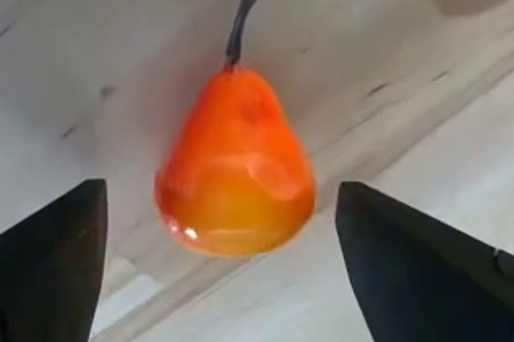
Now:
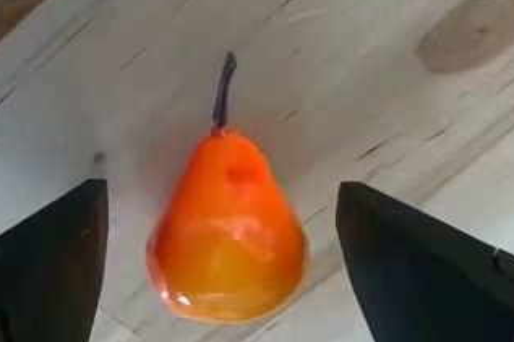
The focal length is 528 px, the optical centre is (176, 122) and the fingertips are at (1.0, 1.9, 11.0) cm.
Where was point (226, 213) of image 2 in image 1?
[236, 151]
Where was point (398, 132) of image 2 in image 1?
[404, 72]
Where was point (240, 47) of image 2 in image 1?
out of view
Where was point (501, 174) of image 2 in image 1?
[495, 116]
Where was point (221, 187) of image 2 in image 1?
[232, 124]
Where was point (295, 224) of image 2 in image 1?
[304, 162]
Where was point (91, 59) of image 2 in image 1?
out of view
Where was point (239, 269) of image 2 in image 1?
[247, 207]
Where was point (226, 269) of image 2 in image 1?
[234, 206]
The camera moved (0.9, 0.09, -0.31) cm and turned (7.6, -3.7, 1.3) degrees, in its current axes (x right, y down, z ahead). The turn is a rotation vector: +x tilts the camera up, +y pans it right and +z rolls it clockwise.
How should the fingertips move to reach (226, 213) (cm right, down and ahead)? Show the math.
Same point in image 1: (236, 151)
Lens distortion: small
With the camera's turn undone = (236, 151) rotated by (-7.6, 3.7, -1.3) degrees = (274, 221)
Shift in x = 274 − 226 = 48 px
Pixels from centre = 274 − 176 = 98 px
Depth = (focal length × move right − pixels from centre × move ahead) / shift = (528 × 0.9 − 98 × (-0.31)) / 48 = (475.2 − (-30.38)) / 48 = 505.58 / 48 = 10.5 cm
Right of the camera = (x − centre x) × depth / focal length = (226 − 176) × 10.5 / 528 = 1.0 cm
Down from the camera = (y − centre y) × depth / focal length = (213 − 122) × 10.5 / 528 = 1.8 cm
From the fingertips = (right, down, depth) − fingertips = (1.0, 1.8, 10.5) − (1.0, 1.9, 11.0) = (0.0, -0.1, -0.5) cm
Between the fingers? yes
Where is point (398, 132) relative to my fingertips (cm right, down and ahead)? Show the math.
Same point in image 1: (404, 72)
Lens distortion: small
With the camera's turn undone = (404, 72) rotated by (-7.6, 3.7, -1.3) degrees = (444, 136)
Shift in x = 444 − 398 = 46 px
Pixels from centre = 444 − 176 = 268 px
Depth = (focal length × move right − pixels from centre × move ahead) / shift = (528 × 0.9 − 268 × (-0.31)) / 46 = (475.2 − (-83.08)) / 46 = 558.28 / 46 = 12.1 cm
Right of the camera = (x − centre x) × depth / focal length = (398 − 176) × 12.1 / 528 = 5.1 cm
Down from the camera = (y − centre y) × depth / focal length = (132 − 122) × 12.1 / 528 = 0.2 cm
From the fingertips = (right, down, depth) − fingertips = (5.1, 0.2, 12.1) − (1.0, 1.9, 11.0) = (4.1, -1.7, 1.1) cm
Between the fingers? no
